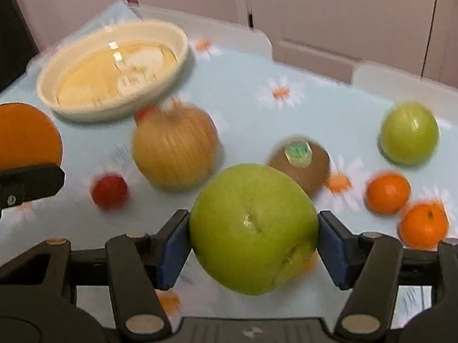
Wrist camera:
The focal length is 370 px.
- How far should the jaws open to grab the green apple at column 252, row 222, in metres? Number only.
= 0.046
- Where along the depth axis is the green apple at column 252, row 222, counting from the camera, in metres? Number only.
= 0.116
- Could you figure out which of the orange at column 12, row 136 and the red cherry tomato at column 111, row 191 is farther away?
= red cherry tomato
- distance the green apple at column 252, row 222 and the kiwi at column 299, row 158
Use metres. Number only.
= 0.168
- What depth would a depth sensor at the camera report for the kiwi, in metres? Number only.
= 0.280
